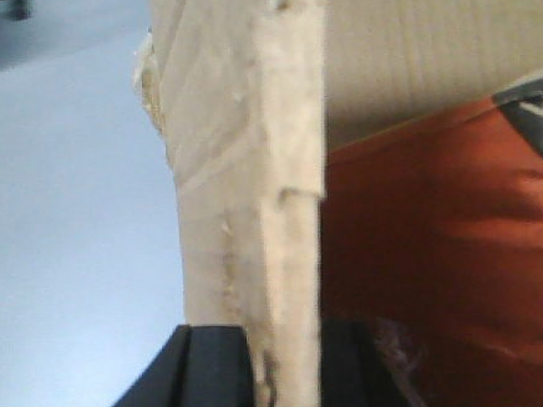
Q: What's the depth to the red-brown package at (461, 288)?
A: 15.7 centimeters
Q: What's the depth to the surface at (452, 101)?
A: 29.6 centimeters
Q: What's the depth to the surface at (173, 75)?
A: 18.2 centimeters
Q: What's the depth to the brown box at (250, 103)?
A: 9.6 centimeters
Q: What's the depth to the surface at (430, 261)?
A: 18.7 centimeters
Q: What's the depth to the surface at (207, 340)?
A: 10.1 centimeters
